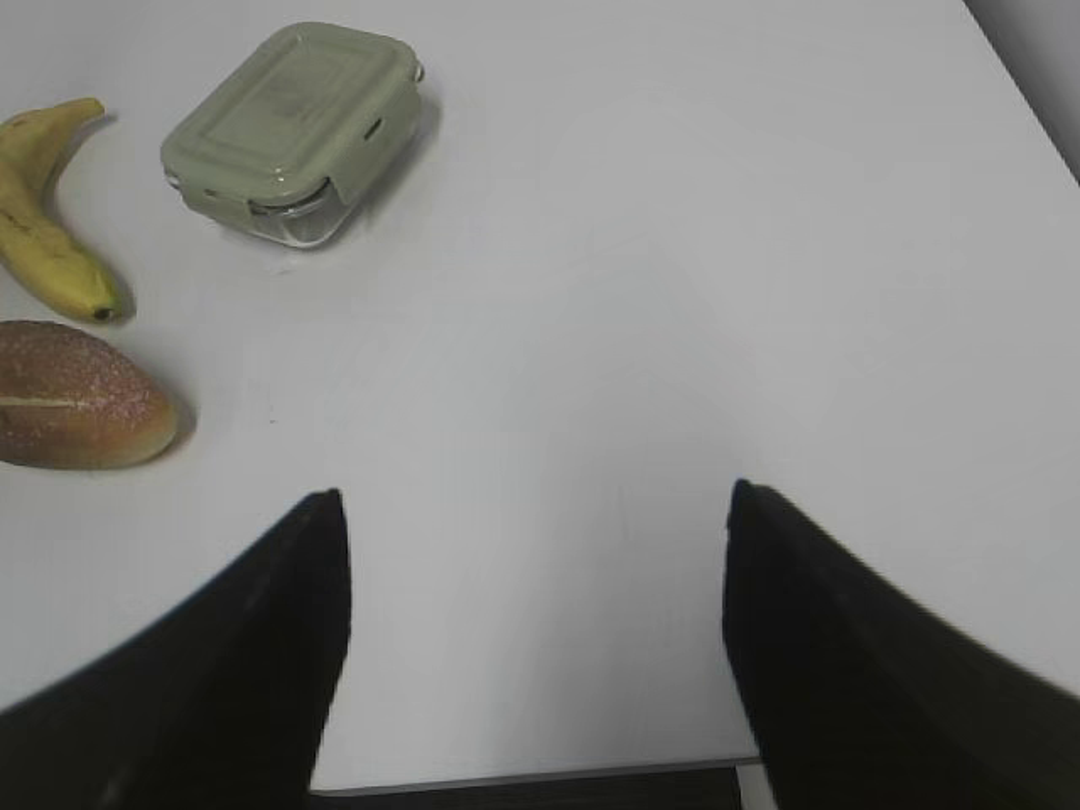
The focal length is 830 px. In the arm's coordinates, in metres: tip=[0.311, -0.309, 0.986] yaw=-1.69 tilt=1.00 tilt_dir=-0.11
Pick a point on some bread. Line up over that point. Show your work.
Bread: pixel (80, 409)
Where the gripper would land: (528, 768)
Gap right in the image ≈ -0.191 m
Gap up in the image ≈ 0.140 m
Image right, in the arm's axes = (cos(yaw), sin(yaw)) = (cos(-1.69), sin(-1.69)) = (-0.119, -0.993)
Image up, in the arm's axes = (-sin(yaw), cos(yaw)) = (0.993, -0.119)
Move = gap right · image right + gap up · image up = -0.191 · (-0.119, -0.993) + 0.140 · (0.993, -0.119) = (0.162, 0.173) m
New position = tip + move = (0.311, -0.309) + (0.162, 0.173) = (0.473, -0.136) m
Distance to move = √(0.162² + 0.173²) = 0.237 m
Lined up to begin with (within 0.02 m)? 0.237 ≥ 0.02, so no
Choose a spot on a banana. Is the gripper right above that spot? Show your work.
Banana: pixel (43, 257)
Where the gripper would land: (528, 768)
Gap right in the image ≈ -0.253 m
Gap up in the image ≈ 0.249 m
Image right, in the arm's axes = (cos(yaw), sin(yaw)) = (cos(-1.69), sin(-1.69)) = (-0.119, -0.993)
Image up, in the arm's axes = (-sin(yaw), cos(yaw)) = (0.993, -0.119)
Move = gap right · image right + gap up · image up = -0.253 · (-0.119, -0.993) + 0.249 · (0.993, -0.119) = (0.277, 0.222) m
New position = tip + move = (0.311, -0.309) + (0.277, 0.222) = (0.588, -0.087) m
Distance to move = √(0.277² + 0.222²) = 0.355 m
Lined up (within 0.02 m)? 0.355 ≥ 0.02, so no
